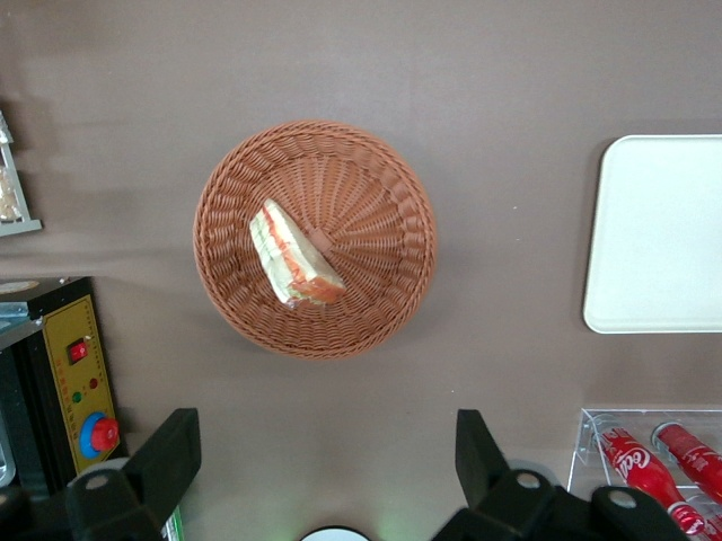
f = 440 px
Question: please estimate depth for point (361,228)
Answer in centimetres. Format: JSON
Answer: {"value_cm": 56.4}

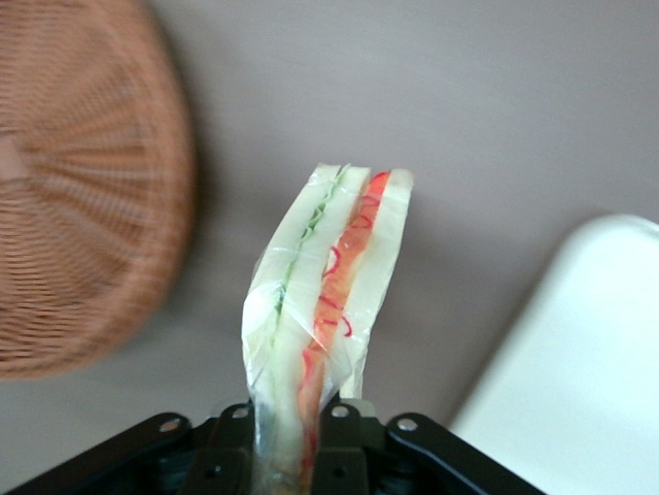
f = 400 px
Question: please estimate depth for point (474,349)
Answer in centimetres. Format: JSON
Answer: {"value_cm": 28.0}

